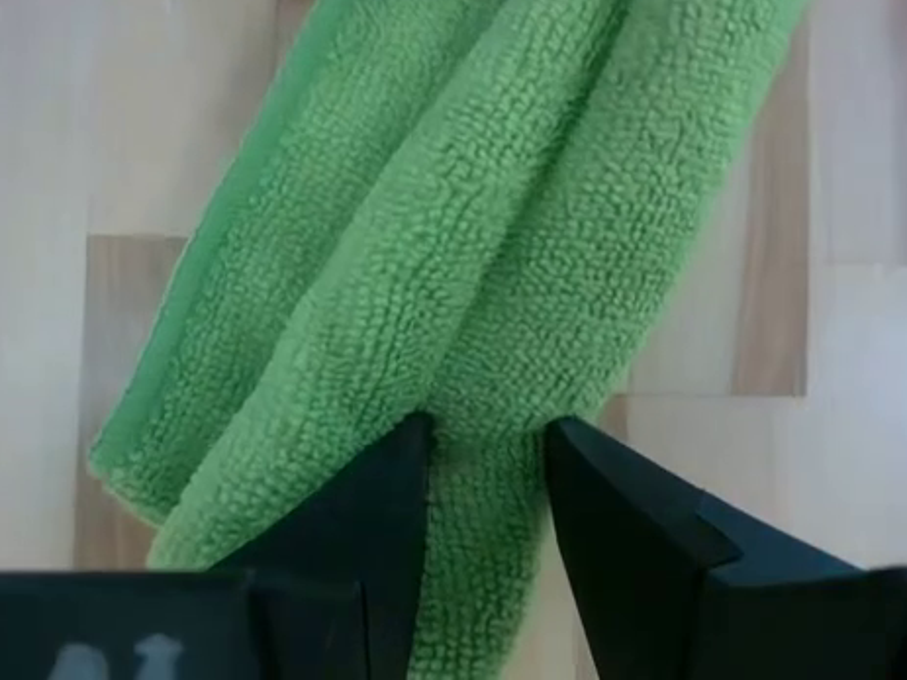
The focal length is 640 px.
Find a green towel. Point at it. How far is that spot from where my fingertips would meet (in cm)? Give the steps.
Where the fingertips would meet: pixel (479, 444), depth: about 11.0 cm
Green towel: pixel (486, 375), depth: about 9.7 cm
Forward = object depth - fingertip depth = 9.7 - 11.0 = -1.3 cm
Right of the fingertips: about 0.0 cm
Down from the fingertips: about -1.3 cm
Distance = sqrt(forward^2 + right^2 + down^2) = sqrt((-1.3)^2 + 0.0^2 + (-1.3)^2) = 1.8 cm
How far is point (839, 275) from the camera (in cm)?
11.0
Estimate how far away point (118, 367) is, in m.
0.104
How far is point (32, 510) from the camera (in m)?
0.106
